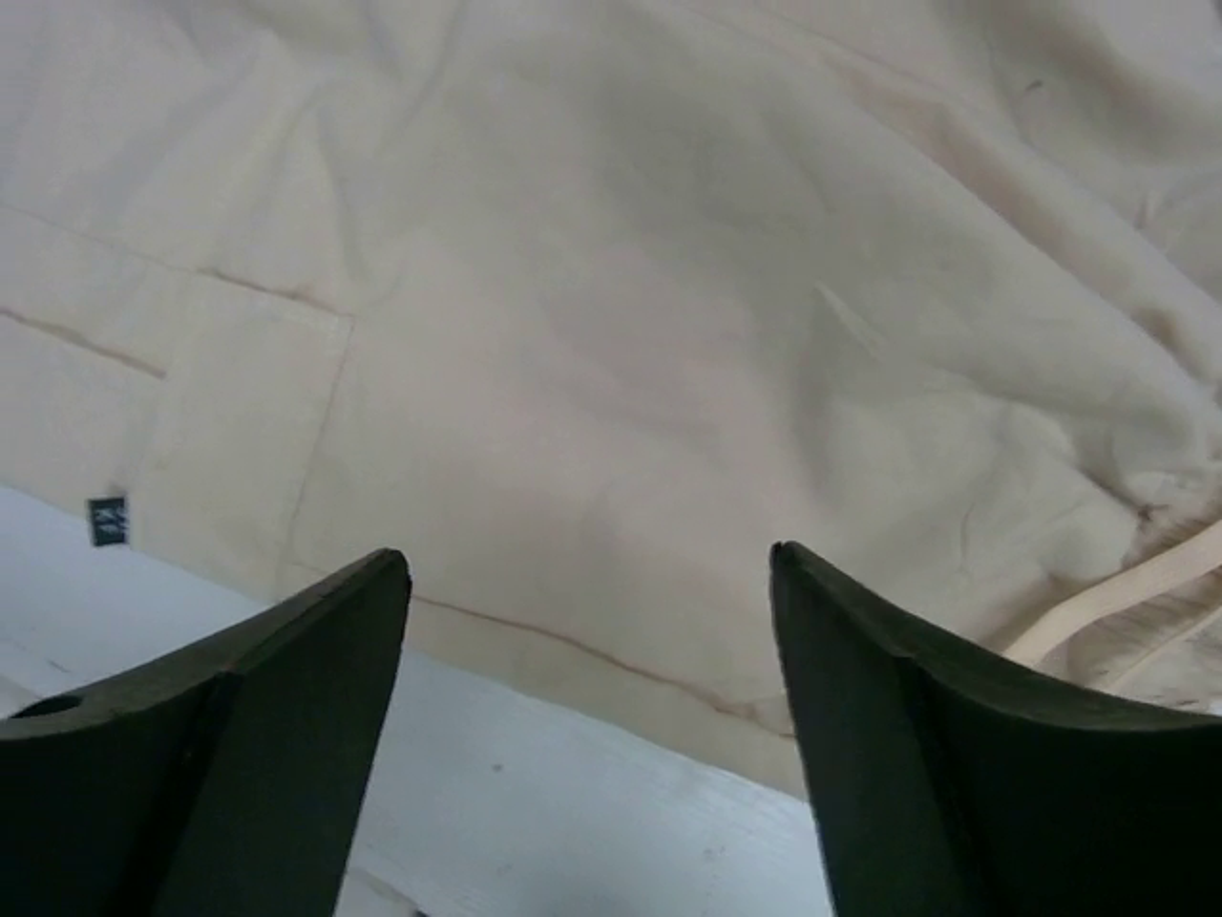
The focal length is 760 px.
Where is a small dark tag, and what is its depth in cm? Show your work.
Pixel: (107, 516)
Edge pixels: (107, 498), (111, 545)
Size in the image = √((111 - 107)² + (545 - 498)²) = 47 px
Real size ≈ 1.9 cm
Depth = focal length · real size / size in the image = 760 · 1.9 / 47 = 30.7 cm
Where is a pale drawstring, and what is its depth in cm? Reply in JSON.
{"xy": [1127, 593], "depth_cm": 22.7}
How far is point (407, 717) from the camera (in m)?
0.295
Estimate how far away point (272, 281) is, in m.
0.279
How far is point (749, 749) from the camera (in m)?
0.281
